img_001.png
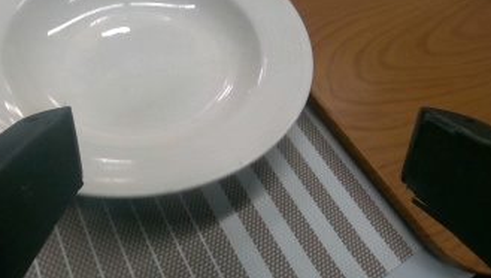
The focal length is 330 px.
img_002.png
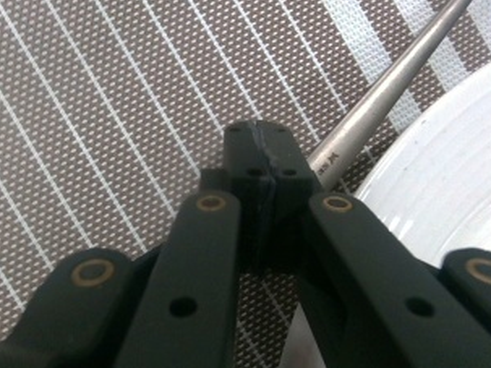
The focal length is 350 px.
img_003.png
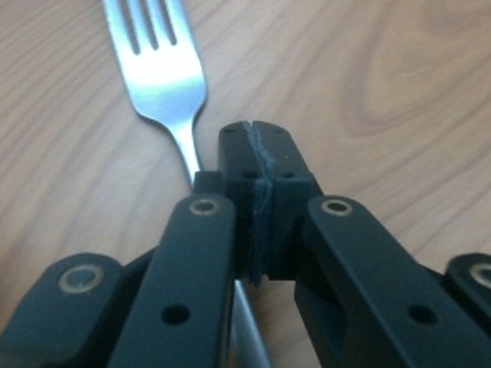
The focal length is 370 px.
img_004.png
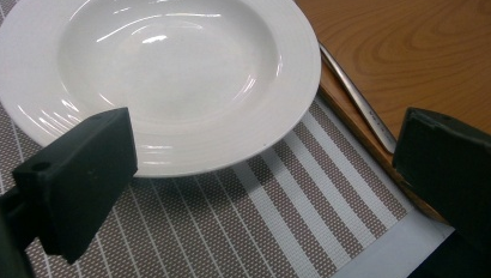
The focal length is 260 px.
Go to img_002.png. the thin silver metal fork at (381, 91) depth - 0.115 metres
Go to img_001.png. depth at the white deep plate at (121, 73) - 0.204 metres
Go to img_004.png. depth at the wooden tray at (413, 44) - 0.261 metres
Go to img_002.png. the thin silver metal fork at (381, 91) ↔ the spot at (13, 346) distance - 0.114 metres
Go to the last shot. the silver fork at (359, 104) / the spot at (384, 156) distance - 0.048 metres
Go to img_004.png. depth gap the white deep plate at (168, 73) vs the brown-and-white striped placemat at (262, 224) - 0.040 metres
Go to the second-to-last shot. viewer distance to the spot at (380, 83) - 0.124 metres
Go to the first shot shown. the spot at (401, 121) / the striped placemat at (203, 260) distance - 0.166 metres
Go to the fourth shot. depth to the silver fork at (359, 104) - 0.210 metres
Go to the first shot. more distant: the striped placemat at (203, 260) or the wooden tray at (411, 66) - The wooden tray
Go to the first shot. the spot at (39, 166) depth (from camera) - 0.066 metres
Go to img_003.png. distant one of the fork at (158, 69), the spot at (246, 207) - The fork at (158, 69)
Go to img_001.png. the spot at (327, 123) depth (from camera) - 0.221 metres
